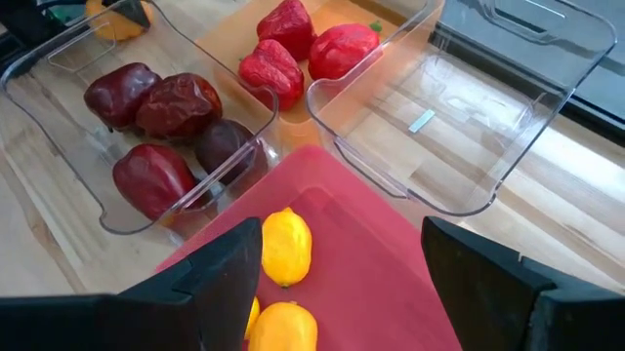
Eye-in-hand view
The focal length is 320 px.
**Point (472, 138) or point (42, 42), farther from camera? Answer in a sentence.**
In this photo, of point (472, 138) and point (42, 42), the more distant one is point (42, 42).

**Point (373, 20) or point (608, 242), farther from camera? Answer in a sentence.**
In this photo, of point (373, 20) and point (608, 242), the more distant one is point (373, 20).

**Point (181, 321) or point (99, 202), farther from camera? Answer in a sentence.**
In this photo, of point (181, 321) and point (99, 202), the more distant one is point (99, 202).

